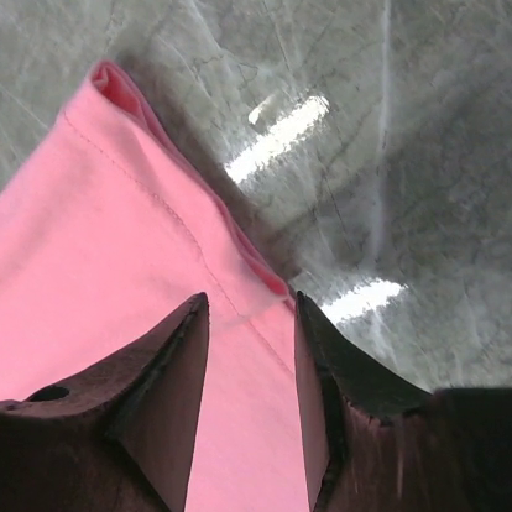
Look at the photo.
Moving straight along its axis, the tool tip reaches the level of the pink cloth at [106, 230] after 4.2 centimeters.
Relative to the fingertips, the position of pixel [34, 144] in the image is higher.
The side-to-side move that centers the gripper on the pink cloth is 5.6 centimeters left.
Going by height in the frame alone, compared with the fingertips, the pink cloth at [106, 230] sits higher.
